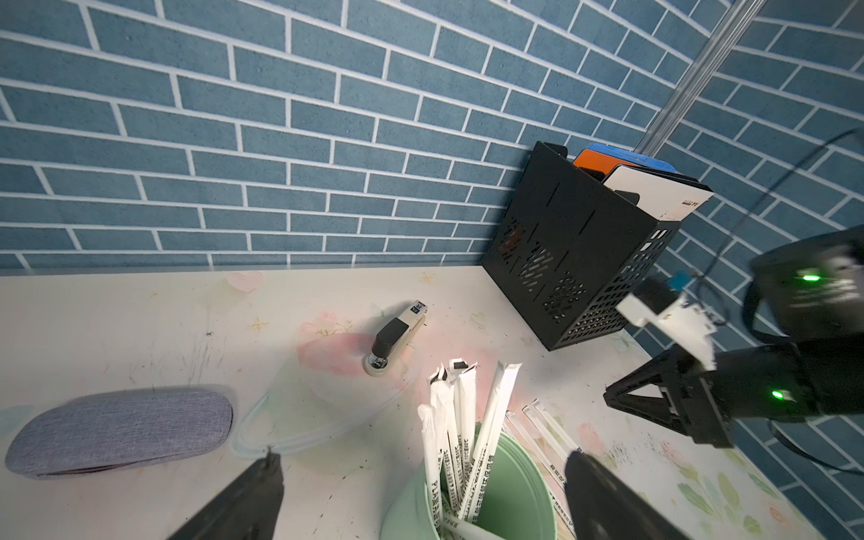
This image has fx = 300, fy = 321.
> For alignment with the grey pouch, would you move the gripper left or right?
left
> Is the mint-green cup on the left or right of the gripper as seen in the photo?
right
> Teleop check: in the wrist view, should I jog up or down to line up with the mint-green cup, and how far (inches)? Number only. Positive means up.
-6.7
